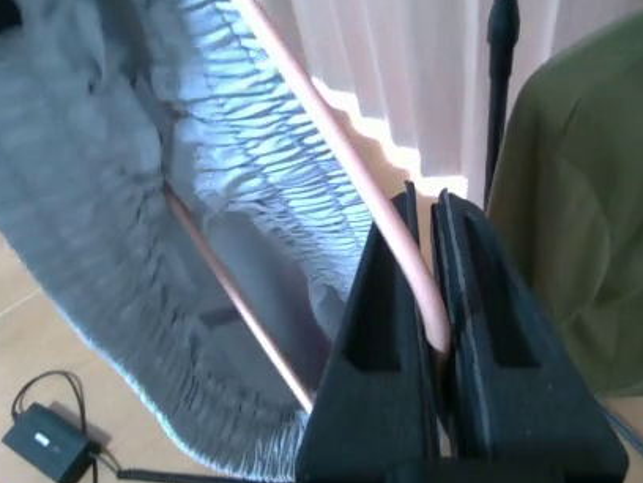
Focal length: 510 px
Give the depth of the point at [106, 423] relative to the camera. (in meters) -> Its depth is about 1.315 m.
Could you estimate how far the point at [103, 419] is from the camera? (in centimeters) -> The depth is 132.4 cm.
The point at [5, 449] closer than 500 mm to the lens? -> No.
